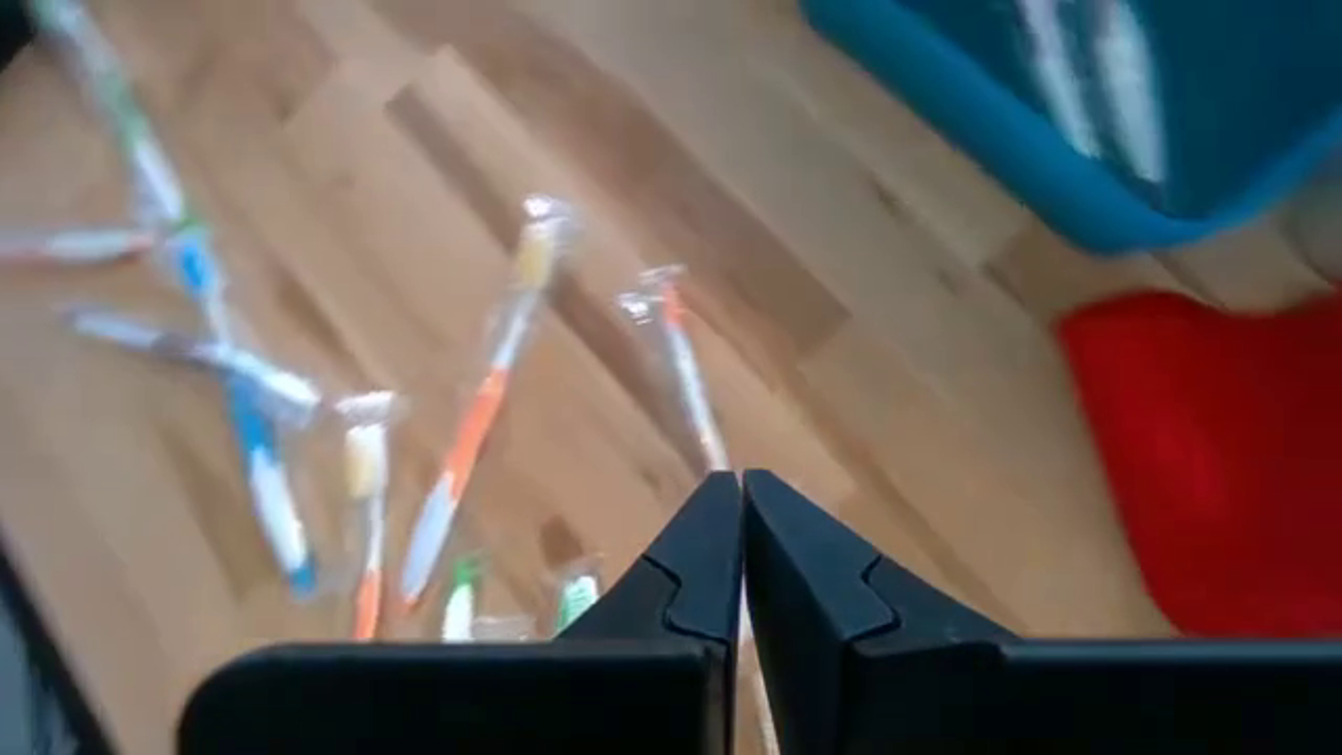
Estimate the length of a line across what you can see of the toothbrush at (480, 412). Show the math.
Actual size ≈ 18.6 cm
Edges: (416, 603), (553, 200)
Size in pixels = √((553 - 416)² + (603 - 200)²) = 426 px
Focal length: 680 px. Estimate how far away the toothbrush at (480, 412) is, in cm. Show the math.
Depth = focal length · actual size / size in pixels = 680 · 18.6 / 426 = 29.7 cm
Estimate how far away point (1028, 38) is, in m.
0.22
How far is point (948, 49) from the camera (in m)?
0.20
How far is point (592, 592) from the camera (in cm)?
27.2
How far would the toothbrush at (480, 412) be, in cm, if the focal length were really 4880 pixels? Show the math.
Depth = focal length · actual size / size in pixels = 4880 · 18.6 / 426 = 213.1 cm
